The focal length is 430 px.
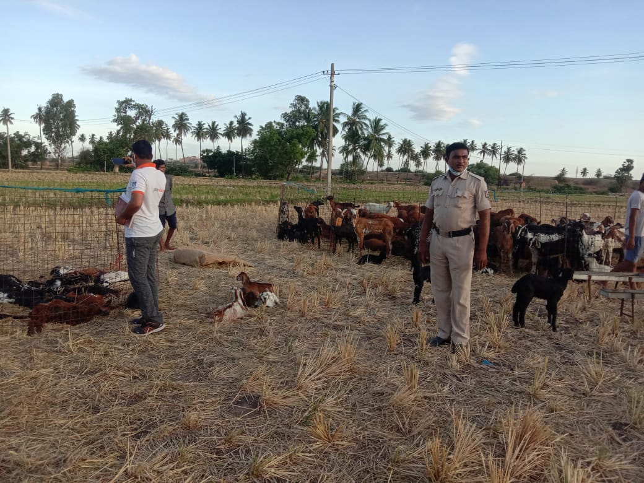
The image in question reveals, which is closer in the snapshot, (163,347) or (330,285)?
(163,347)

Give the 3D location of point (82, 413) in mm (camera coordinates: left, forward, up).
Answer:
(1921, 3422, -1380)

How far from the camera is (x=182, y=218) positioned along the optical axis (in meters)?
15.5

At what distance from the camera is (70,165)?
73.8 meters

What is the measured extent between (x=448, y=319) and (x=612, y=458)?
2.15 metres

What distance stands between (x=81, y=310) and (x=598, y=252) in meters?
8.88

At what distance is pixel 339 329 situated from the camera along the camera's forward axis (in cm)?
559

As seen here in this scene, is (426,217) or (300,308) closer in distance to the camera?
(426,217)

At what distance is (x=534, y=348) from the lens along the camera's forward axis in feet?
16.3

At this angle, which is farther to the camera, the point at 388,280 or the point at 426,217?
the point at 388,280

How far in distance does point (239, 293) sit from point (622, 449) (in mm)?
4417

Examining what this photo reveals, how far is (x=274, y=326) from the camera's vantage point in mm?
5520

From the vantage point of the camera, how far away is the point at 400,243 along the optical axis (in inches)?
394

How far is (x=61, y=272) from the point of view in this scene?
695 centimetres

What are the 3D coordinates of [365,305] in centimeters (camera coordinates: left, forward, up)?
(-65, 647, -97)

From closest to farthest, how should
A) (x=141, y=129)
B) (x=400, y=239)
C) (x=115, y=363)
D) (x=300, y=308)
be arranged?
(x=115, y=363) → (x=300, y=308) → (x=400, y=239) → (x=141, y=129)

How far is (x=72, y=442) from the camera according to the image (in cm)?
306

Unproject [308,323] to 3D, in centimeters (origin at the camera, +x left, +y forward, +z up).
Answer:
(18, 570, -109)

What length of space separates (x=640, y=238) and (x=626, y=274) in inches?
23.6

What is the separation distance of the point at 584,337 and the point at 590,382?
1.40 m

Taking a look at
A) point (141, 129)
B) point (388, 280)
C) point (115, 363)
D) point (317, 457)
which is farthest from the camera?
point (141, 129)

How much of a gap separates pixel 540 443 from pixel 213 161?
65772 mm

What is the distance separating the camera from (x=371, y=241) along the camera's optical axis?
9922 millimetres
